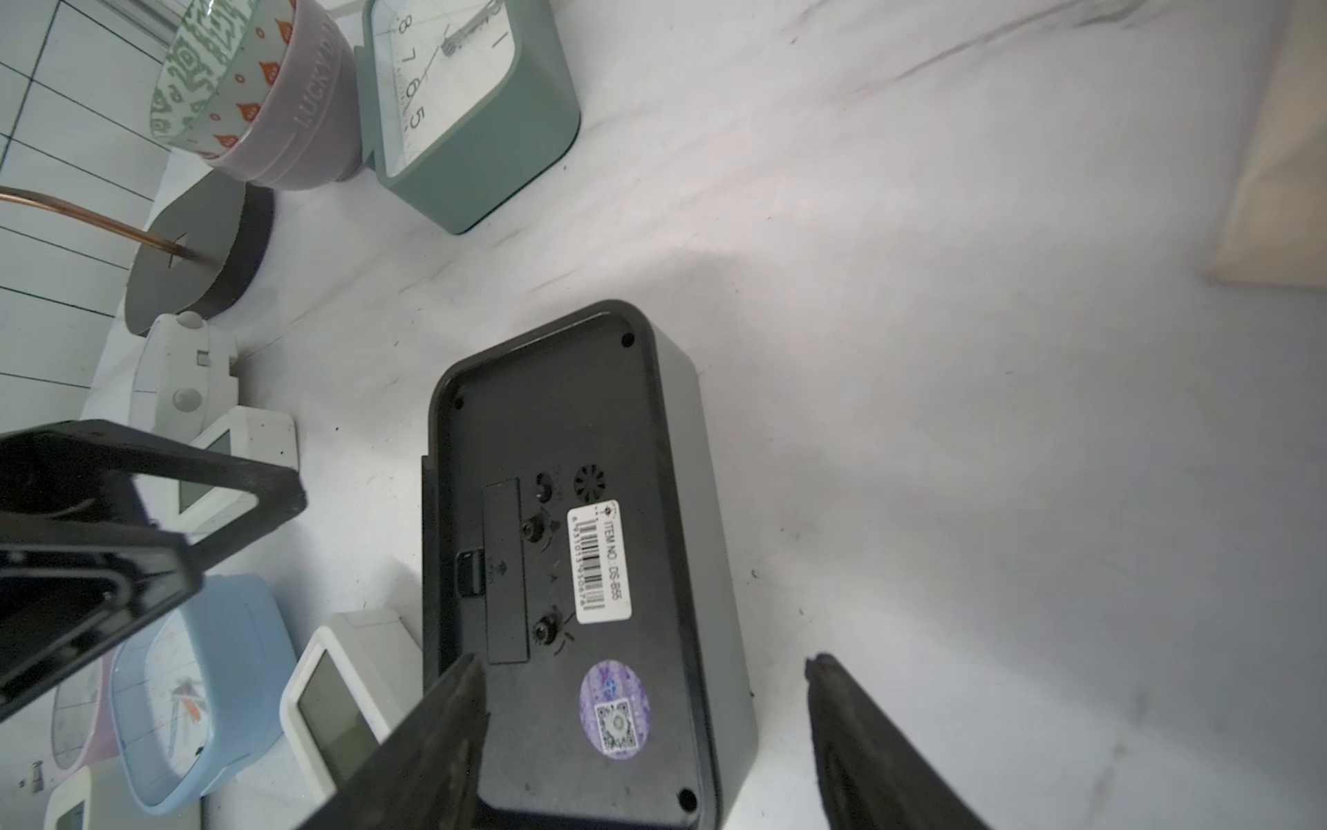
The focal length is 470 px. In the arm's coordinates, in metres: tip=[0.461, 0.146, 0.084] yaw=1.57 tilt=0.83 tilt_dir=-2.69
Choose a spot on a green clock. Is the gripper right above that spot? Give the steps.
Green clock: pixel (467, 108)
Going straight down, the gripper lands at: (705, 649)
Error right in the picture ~ -0.105 m
Error up in the picture ~ 0.205 m
Picture right, in the arm's axes = (cos(yaw), sin(yaw)) = (cos(1.57), sin(1.57)) = (0.001, 1.000)
Picture up, in the arm's axes = (-sin(yaw), cos(yaw)) = (-1.000, 0.001)
Move = error right * picture right + error up * picture up = -0.105 * (0.001, 1.000) + 0.205 * (-1.000, 0.001) = (-0.205, -0.105) m
Target = tip + move = (0.461, 0.146) + (-0.205, -0.105) = (0.256, 0.041) m
Distance to move = sqrt((-0.205)**2 + (-0.105)**2) = 0.230 m
Lined up (within 0.02 m)? 0.230 >= 0.02, so no
